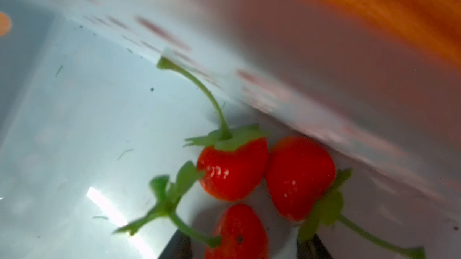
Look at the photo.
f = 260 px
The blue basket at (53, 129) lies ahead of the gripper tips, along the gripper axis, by 1.1 inches.
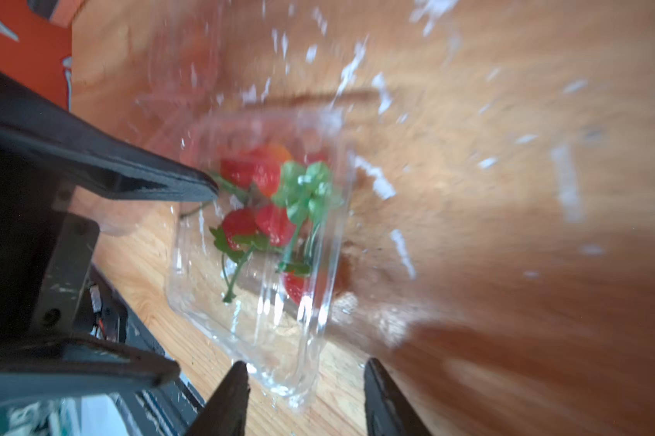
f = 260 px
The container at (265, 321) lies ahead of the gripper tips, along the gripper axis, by 2.0 inches.
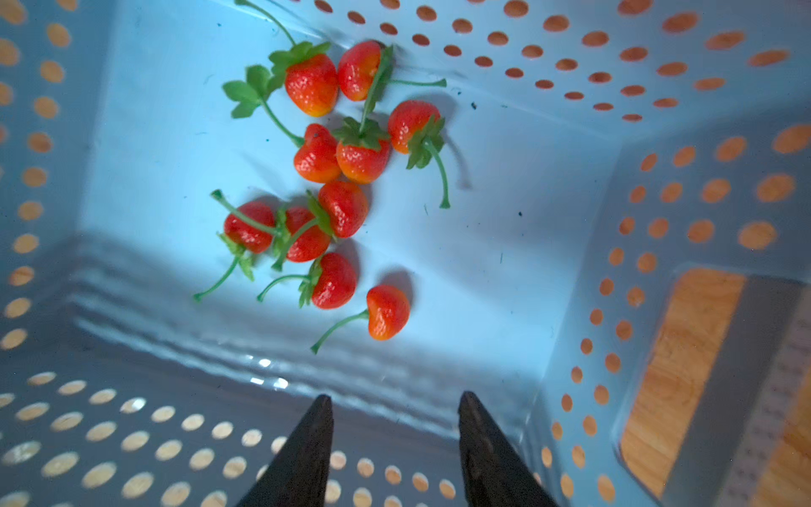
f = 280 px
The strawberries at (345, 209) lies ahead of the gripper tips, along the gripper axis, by 2.8 inches.
